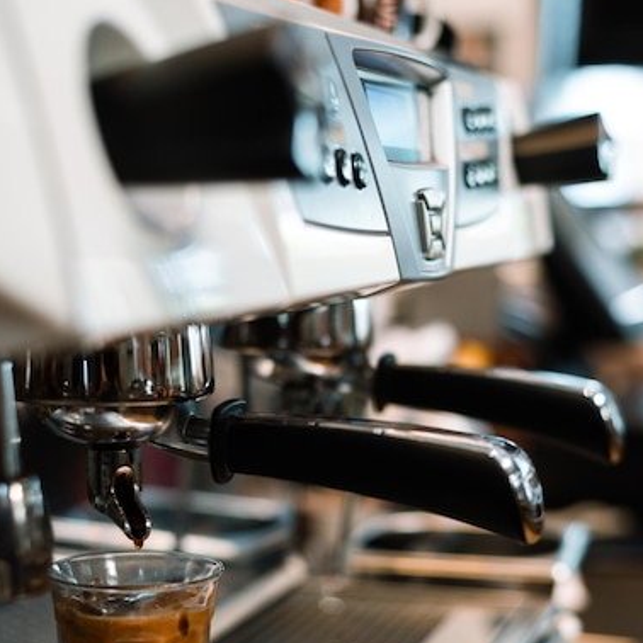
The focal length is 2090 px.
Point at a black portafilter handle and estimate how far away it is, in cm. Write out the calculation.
Position in the image: (383, 465)
Opposite edges: (186, 427), (540, 495)
Size in pixels = sqrt((540 - 186)^2 + (495 - 427)^2) = 360 px
Real size: about 12.8 cm
Distance from the camera = focal length * real size / size in pixels = 2090 * 12.8 / 360 = 74.3 cm
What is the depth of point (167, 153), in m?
0.576
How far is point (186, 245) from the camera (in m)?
0.594
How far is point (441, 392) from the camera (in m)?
0.931
